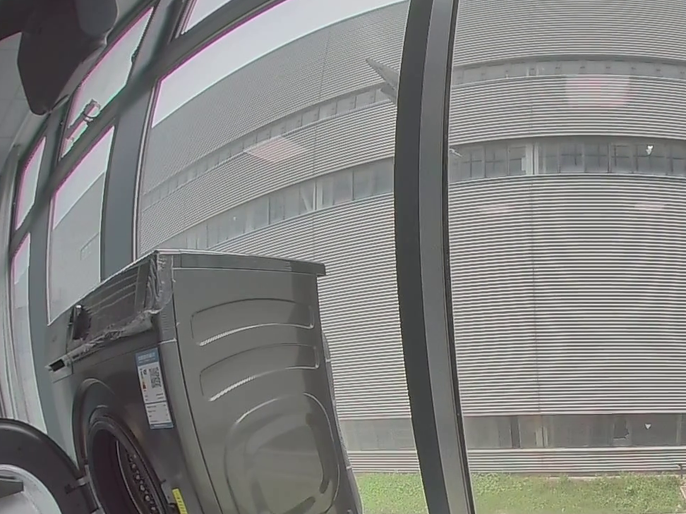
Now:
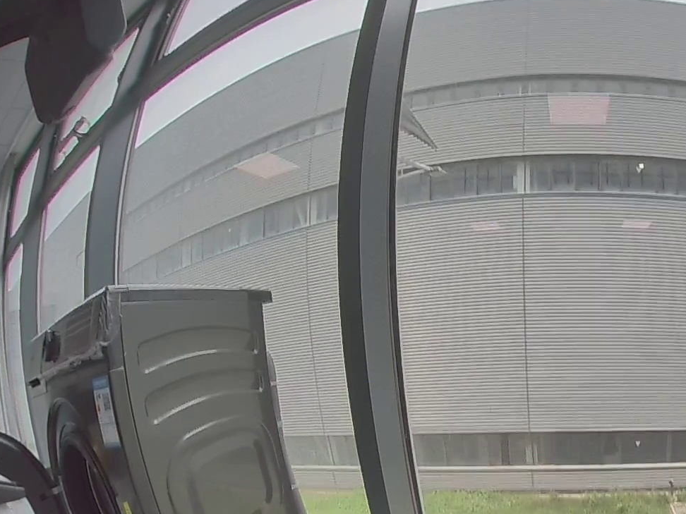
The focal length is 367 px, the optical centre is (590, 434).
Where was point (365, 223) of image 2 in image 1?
[423, 197]
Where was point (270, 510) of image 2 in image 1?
[324, 494]
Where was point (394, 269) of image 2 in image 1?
[447, 246]
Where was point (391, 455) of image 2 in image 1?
[446, 435]
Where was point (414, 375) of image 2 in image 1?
[468, 354]
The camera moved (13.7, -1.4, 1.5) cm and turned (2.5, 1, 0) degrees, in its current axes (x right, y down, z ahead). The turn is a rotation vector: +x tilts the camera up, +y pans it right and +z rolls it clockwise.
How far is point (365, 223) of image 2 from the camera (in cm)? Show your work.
In image 1: (423, 197)
Lens distortion: too large to triangulate
Estimated depth ~ 70.8 cm
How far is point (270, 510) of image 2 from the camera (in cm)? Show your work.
In image 1: (324, 494)
Lens distortion: too large to triangulate
Estimated depth ~ 63.8 cm
